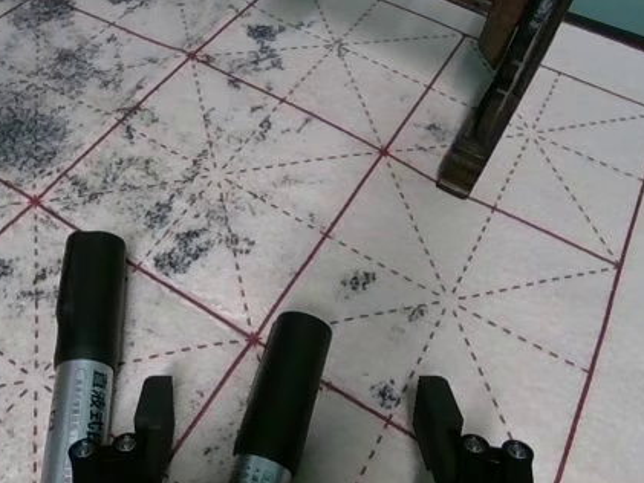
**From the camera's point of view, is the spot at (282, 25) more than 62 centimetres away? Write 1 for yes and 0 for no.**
0

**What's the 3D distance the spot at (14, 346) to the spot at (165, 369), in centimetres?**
4.9 centimetres

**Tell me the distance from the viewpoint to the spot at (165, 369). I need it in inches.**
7.4 inches

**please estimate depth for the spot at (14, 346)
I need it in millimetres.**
186 millimetres

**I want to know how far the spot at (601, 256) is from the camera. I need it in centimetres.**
23.4 centimetres

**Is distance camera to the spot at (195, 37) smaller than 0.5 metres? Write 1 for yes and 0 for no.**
1

